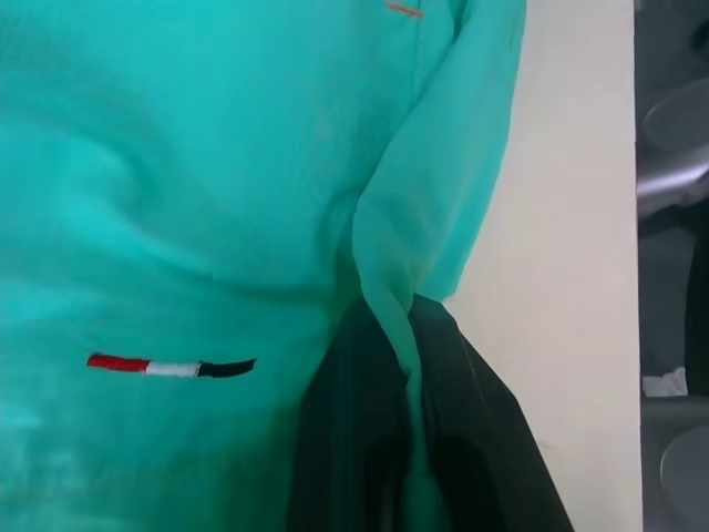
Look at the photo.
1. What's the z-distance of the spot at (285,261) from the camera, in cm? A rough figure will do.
9
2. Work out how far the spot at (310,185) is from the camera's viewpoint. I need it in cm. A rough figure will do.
10
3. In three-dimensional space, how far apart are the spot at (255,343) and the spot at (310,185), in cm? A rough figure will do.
4
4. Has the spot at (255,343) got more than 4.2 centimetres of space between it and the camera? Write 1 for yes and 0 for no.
1
